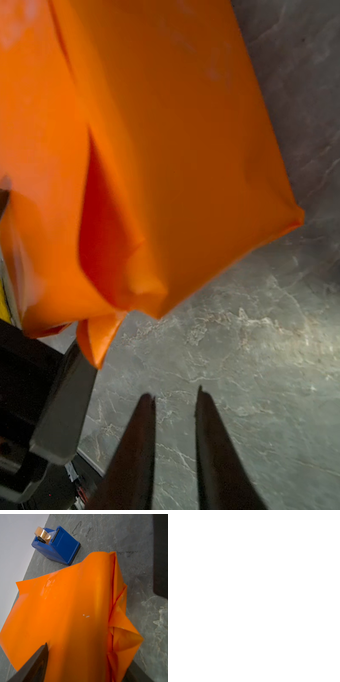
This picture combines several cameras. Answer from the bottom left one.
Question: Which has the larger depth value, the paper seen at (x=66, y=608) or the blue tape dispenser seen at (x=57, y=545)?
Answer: The blue tape dispenser is the more distant one.

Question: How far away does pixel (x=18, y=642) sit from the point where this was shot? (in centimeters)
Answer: 13.8 centimeters from the camera.

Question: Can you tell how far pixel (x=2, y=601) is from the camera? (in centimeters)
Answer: Pixel (x=2, y=601) sits about 40.3 centimeters away.

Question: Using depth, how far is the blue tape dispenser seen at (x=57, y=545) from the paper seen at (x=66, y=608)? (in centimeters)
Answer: About 16.7 centimeters apart.

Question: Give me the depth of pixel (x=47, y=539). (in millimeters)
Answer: That's 247 millimeters.

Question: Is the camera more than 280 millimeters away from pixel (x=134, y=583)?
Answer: No

